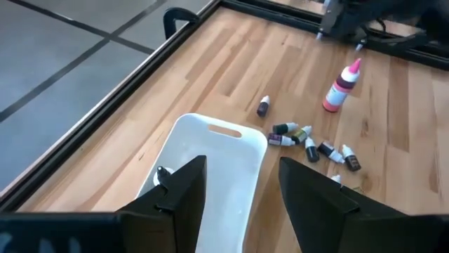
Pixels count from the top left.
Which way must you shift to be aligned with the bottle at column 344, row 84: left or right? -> right
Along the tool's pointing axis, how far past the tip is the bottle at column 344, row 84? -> around 325 millimetres
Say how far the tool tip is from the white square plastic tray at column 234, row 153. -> around 285 millimetres
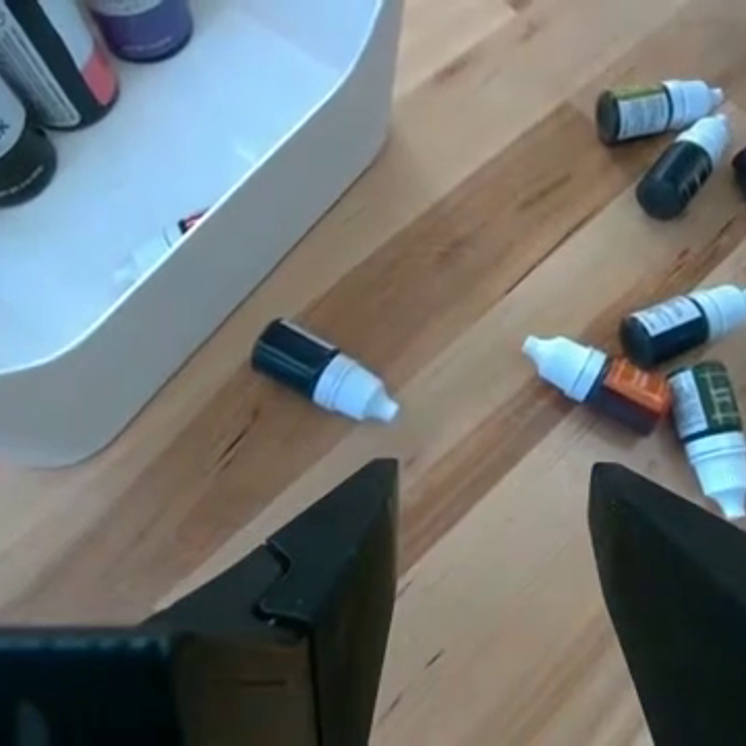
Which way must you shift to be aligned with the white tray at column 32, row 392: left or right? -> left
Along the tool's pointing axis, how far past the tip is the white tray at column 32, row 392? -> around 53 millimetres
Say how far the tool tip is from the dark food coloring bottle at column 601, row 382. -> around 113 millimetres
